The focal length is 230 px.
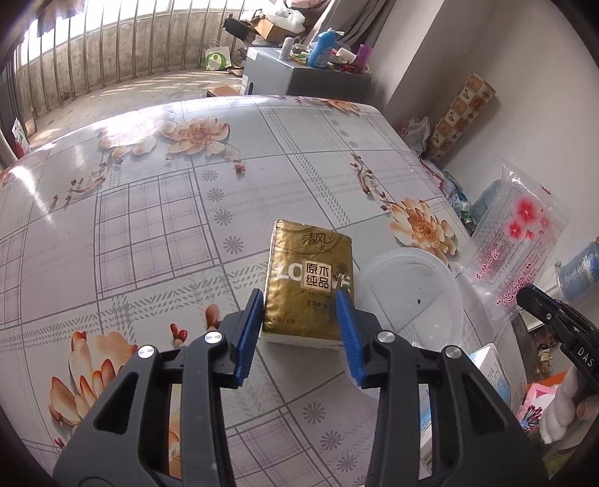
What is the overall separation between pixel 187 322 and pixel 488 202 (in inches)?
62.39

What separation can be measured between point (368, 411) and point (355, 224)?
6.23 inches

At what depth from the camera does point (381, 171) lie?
27.3cm

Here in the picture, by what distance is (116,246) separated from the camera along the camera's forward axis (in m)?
0.130

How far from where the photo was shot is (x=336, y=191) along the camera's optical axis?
224 millimetres

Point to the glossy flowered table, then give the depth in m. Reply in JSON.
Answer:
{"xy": [150, 210], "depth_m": 0.154}

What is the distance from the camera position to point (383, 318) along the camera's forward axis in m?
0.163

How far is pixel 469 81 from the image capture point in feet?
2.818

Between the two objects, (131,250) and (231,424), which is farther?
(131,250)

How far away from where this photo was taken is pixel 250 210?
0.181 meters

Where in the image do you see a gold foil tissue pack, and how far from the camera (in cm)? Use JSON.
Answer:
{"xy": [309, 281], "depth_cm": 12.3}

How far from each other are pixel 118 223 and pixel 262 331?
0.140m

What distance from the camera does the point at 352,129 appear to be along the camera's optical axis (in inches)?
12.45

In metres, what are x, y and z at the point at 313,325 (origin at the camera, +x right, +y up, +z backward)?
(0.006, -0.045, -0.113)

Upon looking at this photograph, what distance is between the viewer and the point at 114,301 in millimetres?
111

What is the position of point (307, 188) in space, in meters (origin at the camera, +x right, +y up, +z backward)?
(0.006, 0.046, -0.214)

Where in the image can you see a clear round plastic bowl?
[412, 296]

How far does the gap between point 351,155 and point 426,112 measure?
1.494 m

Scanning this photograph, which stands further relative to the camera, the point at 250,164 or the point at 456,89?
the point at 456,89

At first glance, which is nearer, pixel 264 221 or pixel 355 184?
pixel 264 221
